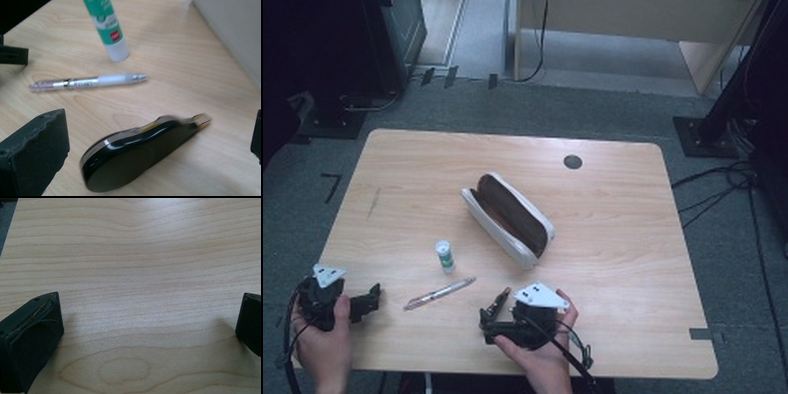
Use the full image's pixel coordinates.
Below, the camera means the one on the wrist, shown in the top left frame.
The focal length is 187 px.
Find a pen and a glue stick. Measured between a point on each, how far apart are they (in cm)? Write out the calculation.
Pen: at (88, 81), depth ≈ 20.3 cm
Glue stick: at (108, 27), depth ≈ 18.9 cm
Offset in the image plane ≈ 5.8 cm
Depth offset = 20.3 − 18.9 = 1.4 cm
Total distance = √(offset in the image plane² + depth offset²) = √(5.8² + 1.4²) = 6.0 cm
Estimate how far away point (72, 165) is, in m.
0.159
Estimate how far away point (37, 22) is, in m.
0.347
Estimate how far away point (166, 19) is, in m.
0.254
